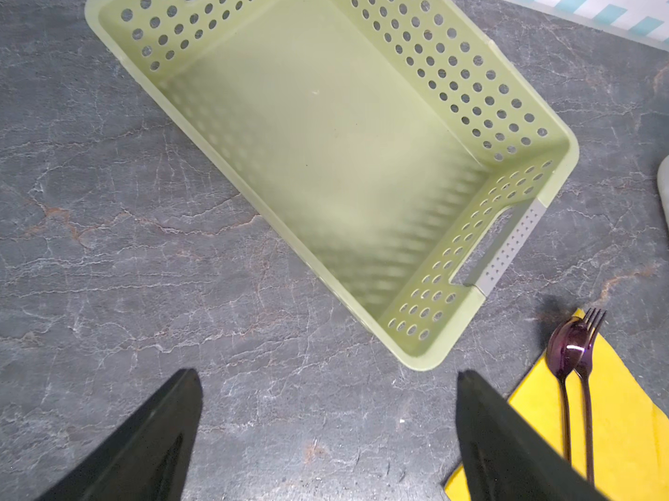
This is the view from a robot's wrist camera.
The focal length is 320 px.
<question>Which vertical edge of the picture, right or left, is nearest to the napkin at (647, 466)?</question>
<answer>Right</answer>
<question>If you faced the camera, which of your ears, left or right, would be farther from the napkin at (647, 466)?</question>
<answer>Right</answer>
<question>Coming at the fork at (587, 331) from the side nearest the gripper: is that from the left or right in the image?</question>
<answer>Left</answer>
